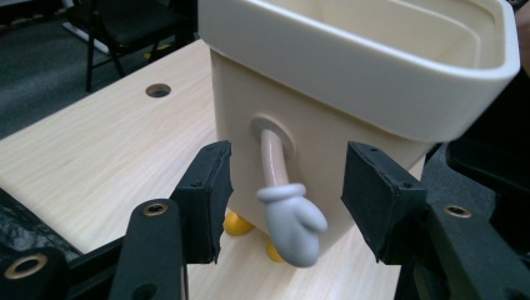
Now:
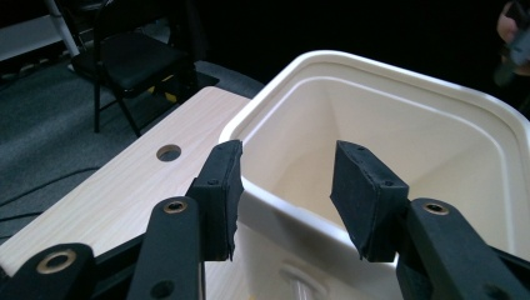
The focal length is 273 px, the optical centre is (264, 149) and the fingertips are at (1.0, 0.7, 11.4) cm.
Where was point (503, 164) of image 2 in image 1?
[478, 49]
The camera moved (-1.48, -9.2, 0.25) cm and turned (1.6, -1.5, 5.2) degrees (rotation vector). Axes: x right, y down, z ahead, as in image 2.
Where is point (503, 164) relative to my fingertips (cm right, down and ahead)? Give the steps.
Same point in image 1: (478, 49)
Lens distortion: small
With the camera's turn undone = (478, 49) rotated by (-1.6, 1.5, -5.2) degrees = (478, 36)
Disparity in y = 36 - 164 = -128 px
Pixels from centre = 36 - 149 = -113 px
Depth = (focal length · move down - pixels from centre · move ahead) / disparity = (273 · (-9.2) - (-113) · 0.25) / (-128) = (-2511.6 - (-28.25)) / (-128) = -2483.35 / (-128) = 19.4 cm
Right of the camera ≈ 17.2 cm
Down from the camera ≈ 1.0 cm
Offset = (right, down, depth) - fingertips = (17.2, 1.0, 19.4) - (1.0, 0.7, 11.4) = (16.2, 0.3, 8.0) cm
Would closing now pinch that exact spot? no
